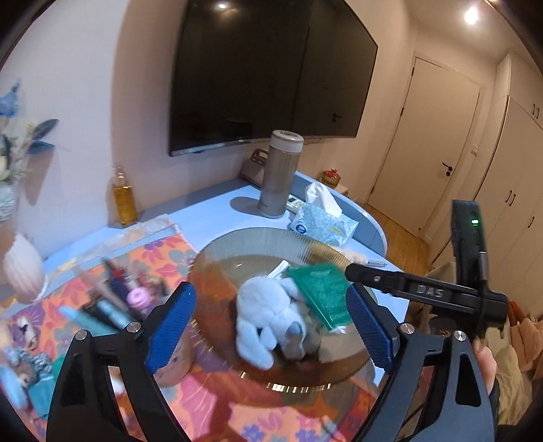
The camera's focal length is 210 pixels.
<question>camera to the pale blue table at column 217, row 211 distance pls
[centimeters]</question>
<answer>49.6</answer>
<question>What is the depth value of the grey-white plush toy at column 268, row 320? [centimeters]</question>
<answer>24.7</answer>
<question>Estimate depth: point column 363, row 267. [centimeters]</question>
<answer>18.8</answer>
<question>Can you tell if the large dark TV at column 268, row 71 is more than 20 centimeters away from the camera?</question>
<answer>Yes.</answer>
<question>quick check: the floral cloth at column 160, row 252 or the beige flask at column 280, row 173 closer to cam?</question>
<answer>floral cloth</answer>
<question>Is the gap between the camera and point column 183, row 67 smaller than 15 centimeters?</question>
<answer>No.</answer>
